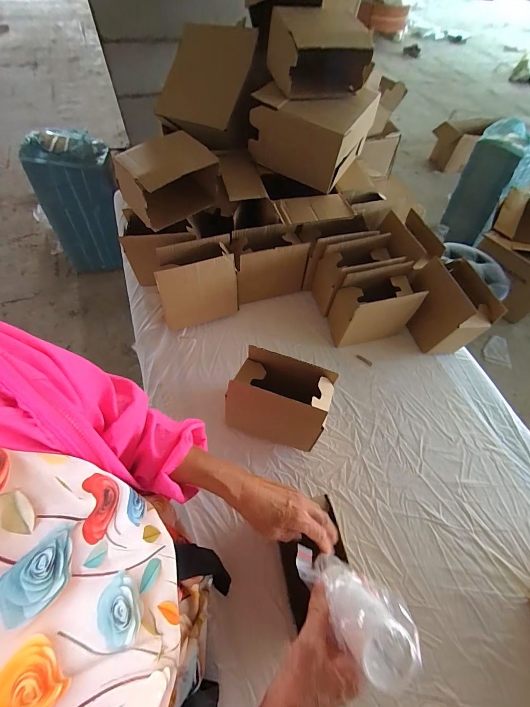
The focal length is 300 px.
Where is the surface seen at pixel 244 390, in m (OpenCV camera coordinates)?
(-0.035, 0.062, 0.503)

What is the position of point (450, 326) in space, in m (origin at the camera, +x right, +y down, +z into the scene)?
(0.422, -0.063, 0.683)

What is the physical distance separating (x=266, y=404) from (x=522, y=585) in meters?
0.545

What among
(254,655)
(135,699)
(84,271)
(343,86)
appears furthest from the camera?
(84,271)

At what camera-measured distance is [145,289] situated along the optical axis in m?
0.807

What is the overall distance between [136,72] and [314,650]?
1438mm

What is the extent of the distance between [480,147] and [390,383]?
185.3cm

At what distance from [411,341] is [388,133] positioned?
0.648 meters

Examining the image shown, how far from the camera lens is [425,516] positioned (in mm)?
561

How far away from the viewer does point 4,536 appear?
0.487 ft

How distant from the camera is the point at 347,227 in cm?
78.6

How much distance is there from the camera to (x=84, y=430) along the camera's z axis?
26.0cm

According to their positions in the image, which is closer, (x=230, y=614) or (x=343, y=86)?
(x=230, y=614)

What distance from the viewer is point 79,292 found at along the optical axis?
1770 millimetres

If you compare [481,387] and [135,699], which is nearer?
[135,699]

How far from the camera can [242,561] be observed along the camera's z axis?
0.510 metres

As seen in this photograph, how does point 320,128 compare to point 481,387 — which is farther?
point 481,387

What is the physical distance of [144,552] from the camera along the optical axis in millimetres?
260

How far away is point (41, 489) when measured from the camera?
0.180m

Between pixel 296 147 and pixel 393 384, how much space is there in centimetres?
59.8

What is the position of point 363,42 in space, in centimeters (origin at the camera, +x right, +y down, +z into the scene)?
(20.0, -62.8, 60.6)

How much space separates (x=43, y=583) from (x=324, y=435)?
536 millimetres

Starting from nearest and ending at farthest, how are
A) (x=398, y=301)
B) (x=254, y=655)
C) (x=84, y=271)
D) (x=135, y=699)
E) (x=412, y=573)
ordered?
(x=135, y=699), (x=254, y=655), (x=412, y=573), (x=398, y=301), (x=84, y=271)
